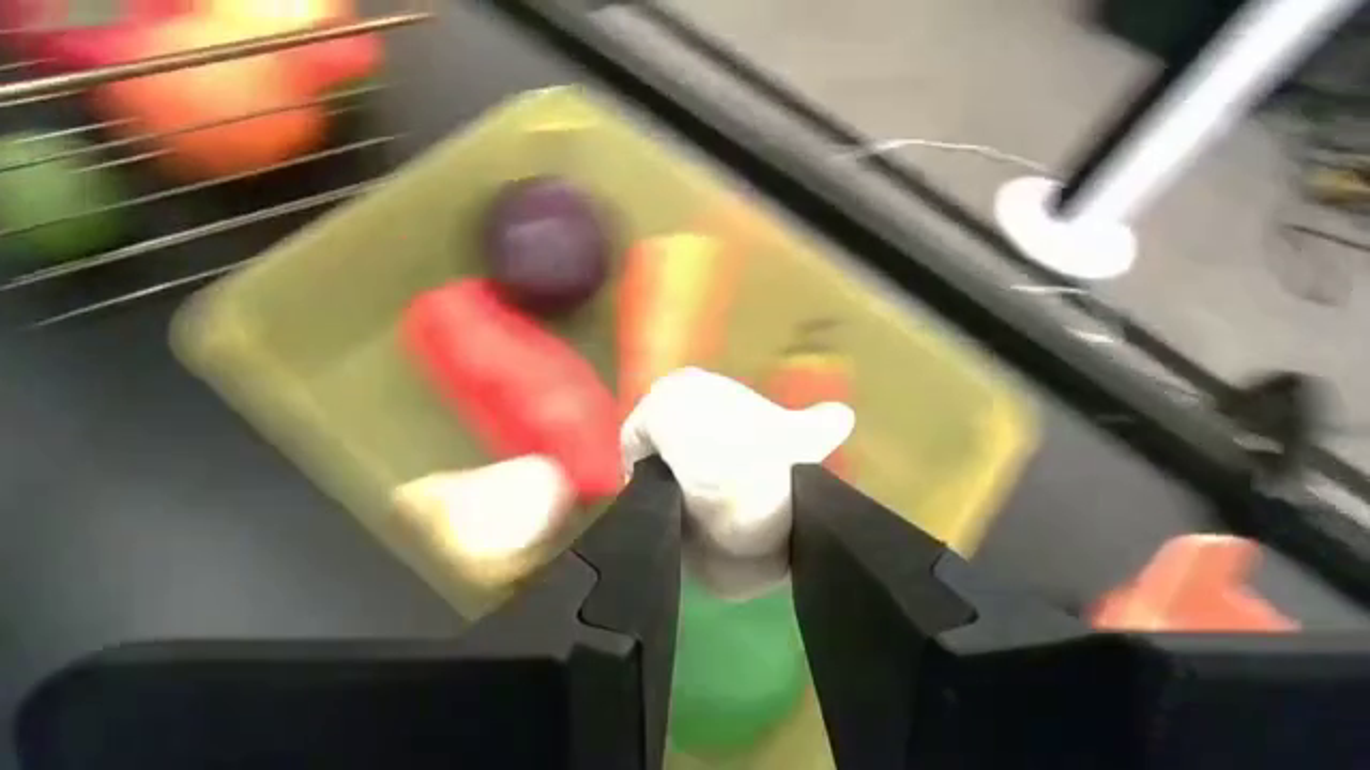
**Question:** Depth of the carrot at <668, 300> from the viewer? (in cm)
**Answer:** The camera is 30.3cm from the carrot at <668, 300>.

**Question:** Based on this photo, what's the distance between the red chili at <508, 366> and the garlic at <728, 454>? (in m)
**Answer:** 0.194m or so.

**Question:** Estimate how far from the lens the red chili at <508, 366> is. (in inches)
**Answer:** 11.1in or so.

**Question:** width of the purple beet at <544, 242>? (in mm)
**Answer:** That'd be about 58mm.

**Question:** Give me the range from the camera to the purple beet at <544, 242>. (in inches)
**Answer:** It's about 11.4in away.

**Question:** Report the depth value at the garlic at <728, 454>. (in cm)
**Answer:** Close to 10.4cm.

